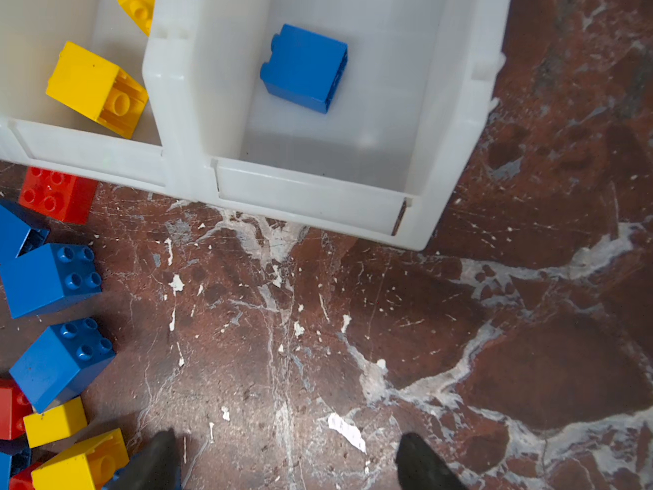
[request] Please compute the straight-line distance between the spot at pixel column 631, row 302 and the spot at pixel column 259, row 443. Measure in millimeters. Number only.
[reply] 213
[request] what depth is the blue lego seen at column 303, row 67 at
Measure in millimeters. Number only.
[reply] 186
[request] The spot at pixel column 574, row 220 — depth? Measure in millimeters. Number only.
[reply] 197
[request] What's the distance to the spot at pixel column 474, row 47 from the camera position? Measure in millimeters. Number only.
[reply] 124
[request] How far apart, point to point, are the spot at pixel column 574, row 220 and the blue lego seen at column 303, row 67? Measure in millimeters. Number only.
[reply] 163
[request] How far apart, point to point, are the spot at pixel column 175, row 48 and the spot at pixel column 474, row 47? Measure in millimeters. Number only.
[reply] 109
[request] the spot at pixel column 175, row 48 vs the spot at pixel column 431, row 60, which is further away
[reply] spot at pixel column 431, row 60
